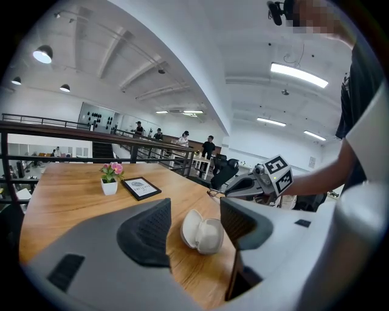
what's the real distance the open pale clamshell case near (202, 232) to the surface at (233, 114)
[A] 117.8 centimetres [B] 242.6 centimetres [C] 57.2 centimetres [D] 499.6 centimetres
D
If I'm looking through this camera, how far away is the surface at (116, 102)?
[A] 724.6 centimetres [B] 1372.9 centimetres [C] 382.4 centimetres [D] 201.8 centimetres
C
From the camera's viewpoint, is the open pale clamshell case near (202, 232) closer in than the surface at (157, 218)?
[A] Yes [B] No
B
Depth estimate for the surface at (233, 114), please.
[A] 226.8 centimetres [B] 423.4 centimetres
B
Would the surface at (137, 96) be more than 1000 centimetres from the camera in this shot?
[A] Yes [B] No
B
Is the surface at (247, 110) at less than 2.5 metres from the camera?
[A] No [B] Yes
A
